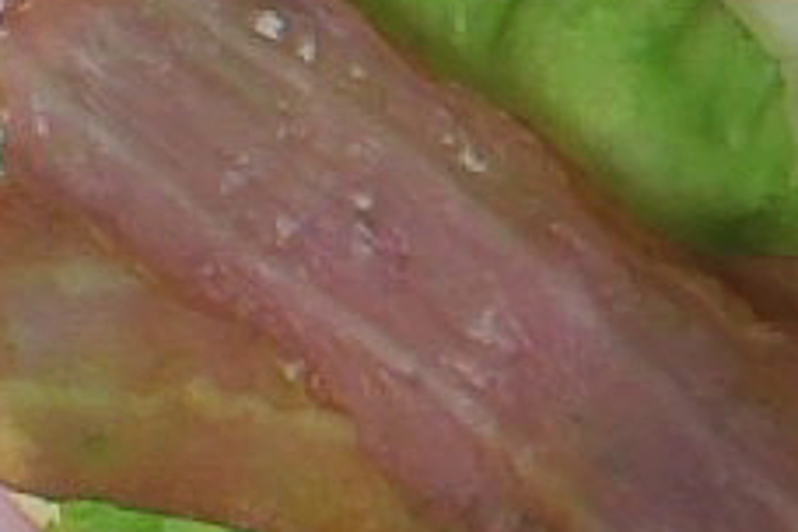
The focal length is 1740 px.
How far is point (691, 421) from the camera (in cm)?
18.6
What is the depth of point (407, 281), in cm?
20.7
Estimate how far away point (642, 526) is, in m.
0.191
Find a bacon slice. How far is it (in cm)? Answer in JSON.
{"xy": [659, 460], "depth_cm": 18.9}
